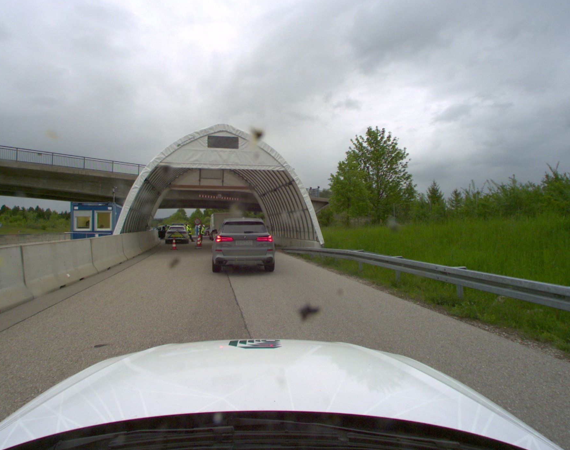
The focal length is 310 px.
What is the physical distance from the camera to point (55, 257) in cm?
727

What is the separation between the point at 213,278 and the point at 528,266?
7.21 metres

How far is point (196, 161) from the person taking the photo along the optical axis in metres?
15.5

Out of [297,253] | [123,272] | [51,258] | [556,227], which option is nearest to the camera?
[51,258]

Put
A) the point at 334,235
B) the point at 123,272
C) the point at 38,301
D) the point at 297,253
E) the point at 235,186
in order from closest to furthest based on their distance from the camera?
the point at 38,301, the point at 123,272, the point at 297,253, the point at 334,235, the point at 235,186

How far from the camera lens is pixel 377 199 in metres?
34.6

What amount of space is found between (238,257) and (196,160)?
8302 millimetres

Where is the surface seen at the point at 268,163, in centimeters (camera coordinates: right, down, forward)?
(-101, -321, 1662)

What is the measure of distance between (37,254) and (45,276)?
1.91 ft

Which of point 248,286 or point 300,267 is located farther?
point 300,267

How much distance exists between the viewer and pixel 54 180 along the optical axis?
26.6m

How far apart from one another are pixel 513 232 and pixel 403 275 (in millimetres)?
3175

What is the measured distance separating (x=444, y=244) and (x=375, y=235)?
15.7 ft

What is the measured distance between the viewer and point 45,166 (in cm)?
2454

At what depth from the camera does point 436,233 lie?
11228 mm

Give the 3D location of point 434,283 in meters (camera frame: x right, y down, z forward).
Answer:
(3.49, 1.36, 7.93)

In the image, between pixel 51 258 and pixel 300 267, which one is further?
pixel 300 267

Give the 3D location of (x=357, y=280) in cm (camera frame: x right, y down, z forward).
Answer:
(192, 149, 893)

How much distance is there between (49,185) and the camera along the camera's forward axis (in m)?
26.3

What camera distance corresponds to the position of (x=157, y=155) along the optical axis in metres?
14.9

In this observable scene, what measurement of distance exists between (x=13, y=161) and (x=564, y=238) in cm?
3276

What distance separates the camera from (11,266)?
5.66m
